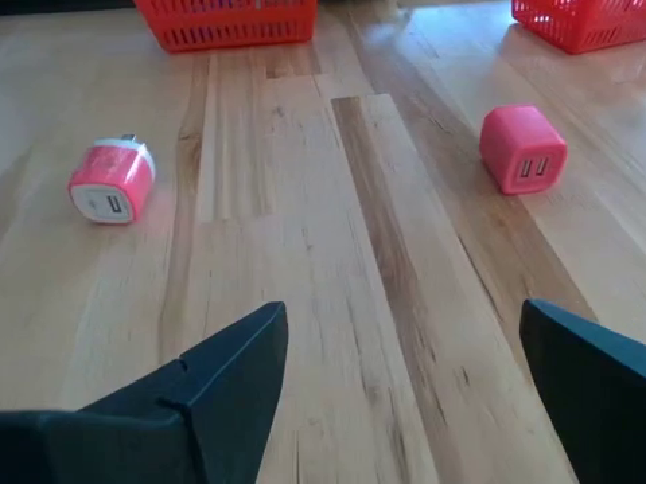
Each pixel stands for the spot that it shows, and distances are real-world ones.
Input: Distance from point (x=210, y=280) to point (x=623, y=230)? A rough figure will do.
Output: Around 21 centimetres
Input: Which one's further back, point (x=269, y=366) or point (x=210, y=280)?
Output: Point (x=210, y=280)
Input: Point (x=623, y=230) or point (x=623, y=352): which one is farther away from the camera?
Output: Point (x=623, y=230)
